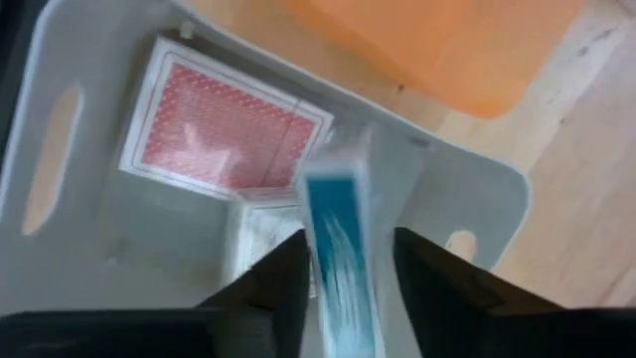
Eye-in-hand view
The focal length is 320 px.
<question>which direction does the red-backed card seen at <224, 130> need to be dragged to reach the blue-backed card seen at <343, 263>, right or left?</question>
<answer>Right.</answer>
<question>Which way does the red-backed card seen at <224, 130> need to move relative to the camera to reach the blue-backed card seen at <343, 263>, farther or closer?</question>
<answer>Closer.</answer>
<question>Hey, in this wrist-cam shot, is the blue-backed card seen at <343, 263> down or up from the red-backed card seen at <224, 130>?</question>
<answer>Down.</answer>
